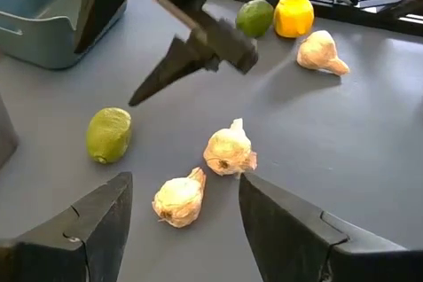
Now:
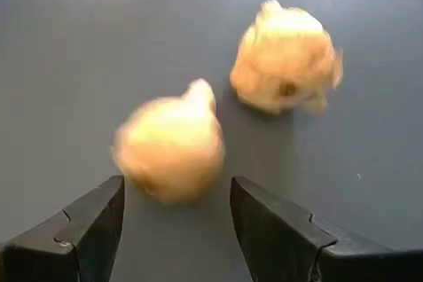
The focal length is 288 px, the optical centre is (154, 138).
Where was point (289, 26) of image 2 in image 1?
[229, 136]
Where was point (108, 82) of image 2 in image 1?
[145, 140]
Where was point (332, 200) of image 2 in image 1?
[238, 226]
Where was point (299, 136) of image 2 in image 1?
[233, 191]
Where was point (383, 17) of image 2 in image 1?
[309, 140]
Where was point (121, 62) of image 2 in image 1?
[154, 132]
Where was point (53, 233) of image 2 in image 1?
on the gripper
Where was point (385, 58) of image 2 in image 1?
[299, 163]
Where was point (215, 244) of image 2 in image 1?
[172, 229]
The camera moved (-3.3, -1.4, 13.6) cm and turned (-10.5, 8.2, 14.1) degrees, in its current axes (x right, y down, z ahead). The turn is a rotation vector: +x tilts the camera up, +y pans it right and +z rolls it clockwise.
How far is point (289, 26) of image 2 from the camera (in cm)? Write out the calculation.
In image 1: (229, 136)
Lens distortion: small
Corrected for the turn = (229, 136) rotated by (10.5, -8.2, -14.1) degrees = (179, 70)
Disparity in x = 179 - 289 = -110 px
Pixels from centre = 179 - 154 = 25 px
Depth = (focal length * move right - pixels from centre * move ahead) / disparity = (288 * (-3.3) - 25 * 13.6) / (-110) = (-950.4 - 340) / (-110) = -1290.4 / (-110) = 11.7 cm
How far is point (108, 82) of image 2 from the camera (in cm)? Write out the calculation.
In image 1: (145, 140)
Lens distortion: small
Corrected for the turn = (145, 140) rotated by (10.5, -8.2, -14.1) degrees = (97, 94)
Disparity in y = 94 - 82 = 12 px
Pixels from centre = 94 - 138 = -44 px
Depth = (focal length * move down - pixels from centre * move ahead) / disparity = (288 * (-1.4) - (-44) * 13.6) / 12 = (-403.2 - (-598.4)) / 12 = 195.2 / 12 = 16.3 cm
